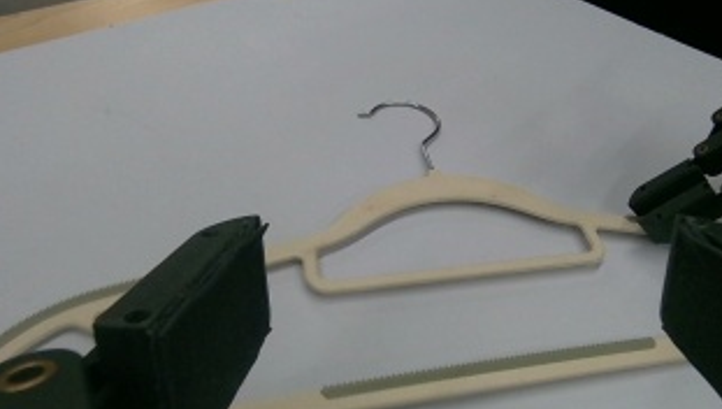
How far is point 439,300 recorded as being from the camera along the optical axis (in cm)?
23.2

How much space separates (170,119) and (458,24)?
0.257 m

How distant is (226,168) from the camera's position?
0.289 m

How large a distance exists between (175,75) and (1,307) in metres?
0.184

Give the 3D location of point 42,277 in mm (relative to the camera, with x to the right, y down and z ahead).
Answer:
(-137, 32, 232)

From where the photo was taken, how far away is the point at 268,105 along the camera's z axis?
1.096ft

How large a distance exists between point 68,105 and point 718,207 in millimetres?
370

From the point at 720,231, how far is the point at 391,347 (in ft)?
0.505

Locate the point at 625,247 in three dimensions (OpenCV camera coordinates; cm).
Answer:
(14.5, 2.3, 26.1)

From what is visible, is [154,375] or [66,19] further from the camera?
[66,19]

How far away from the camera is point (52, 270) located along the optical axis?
23.5 centimetres

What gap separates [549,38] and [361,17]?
6.54 inches

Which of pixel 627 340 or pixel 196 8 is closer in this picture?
pixel 627 340

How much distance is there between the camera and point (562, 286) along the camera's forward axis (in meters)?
0.241

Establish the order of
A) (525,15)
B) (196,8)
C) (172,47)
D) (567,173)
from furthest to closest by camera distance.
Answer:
(525,15) > (196,8) > (172,47) > (567,173)

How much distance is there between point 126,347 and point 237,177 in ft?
0.735

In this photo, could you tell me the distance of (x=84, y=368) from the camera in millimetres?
67

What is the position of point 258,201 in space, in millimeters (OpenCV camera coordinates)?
(-53, -2, 273)

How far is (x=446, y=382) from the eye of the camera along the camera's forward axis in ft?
0.668

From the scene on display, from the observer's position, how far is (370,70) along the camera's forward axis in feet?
1.222

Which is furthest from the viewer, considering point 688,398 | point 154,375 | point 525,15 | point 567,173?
point 525,15

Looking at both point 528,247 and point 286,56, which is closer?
point 528,247

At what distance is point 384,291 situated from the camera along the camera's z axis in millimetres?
235
